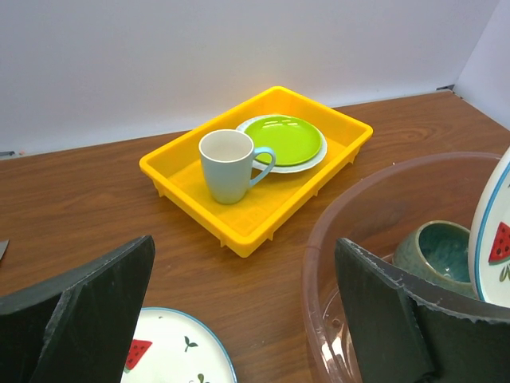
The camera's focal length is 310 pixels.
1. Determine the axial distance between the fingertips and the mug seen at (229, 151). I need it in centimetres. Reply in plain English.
Depth-wise, along the approach, the mug seen at (229, 151) lies in front of the fingers by 30.7 centimeters.
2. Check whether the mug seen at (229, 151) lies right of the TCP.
no
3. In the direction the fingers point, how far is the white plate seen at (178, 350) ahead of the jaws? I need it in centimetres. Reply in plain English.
The axial distance from the jaws to the white plate seen at (178, 350) is 1.5 centimeters.
